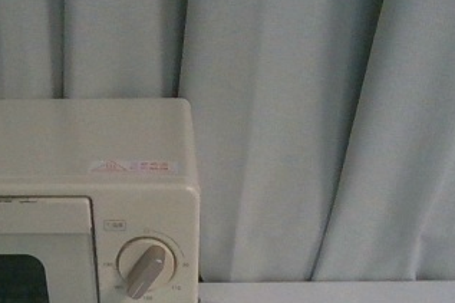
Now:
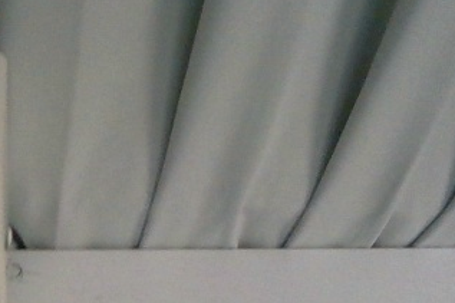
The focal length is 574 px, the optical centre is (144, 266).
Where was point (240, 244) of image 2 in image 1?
[419, 276]
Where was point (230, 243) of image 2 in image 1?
[407, 274]
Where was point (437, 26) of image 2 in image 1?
out of view
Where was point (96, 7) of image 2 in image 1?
[271, 51]
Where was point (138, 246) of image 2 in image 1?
[311, 278]
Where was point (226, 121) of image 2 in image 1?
[400, 148]
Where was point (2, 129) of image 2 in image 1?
[194, 156]
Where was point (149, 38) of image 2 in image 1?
[321, 74]
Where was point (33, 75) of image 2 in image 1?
[213, 117]
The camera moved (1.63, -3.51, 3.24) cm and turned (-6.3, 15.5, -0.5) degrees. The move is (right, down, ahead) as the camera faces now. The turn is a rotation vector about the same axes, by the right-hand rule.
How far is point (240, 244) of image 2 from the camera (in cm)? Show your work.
Same point in image 1: (419, 276)
Lens distortion: small
Corrected for the turn = (419, 276) rotated by (6.3, -15.5, 0.5) degrees = (247, 216)
Disparity in y = 216 - 244 = -28 px
Pixels from centre = 216 - 266 = -50 px
Depth = (focal length * move down - pixels from centre * move ahead) / disparity = (574 * (-3.51) - (-50) * 3.24) / (-28) = (-2014.74 - (-162)) / (-28) = -1852.74 / (-28) = 66.2 cm
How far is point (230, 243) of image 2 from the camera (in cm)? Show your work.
Same point in image 1: (407, 274)
Lens distortion: small
Corrected for the turn = (407, 274) rotated by (6.3, -15.5, 0.5) degrees = (237, 214)
Disparity in y = 214 - 243 = -29 px
Pixels from centre = 214 - 266 = -52 px
Depth = (focal length * move down - pixels from centre * move ahead) / disparity = (574 * (-3.51) - (-52) * 3.24) / (-29) = (-2014.74 - (-168.48)) / (-29) = -1846.26 / (-29) = 63.7 cm
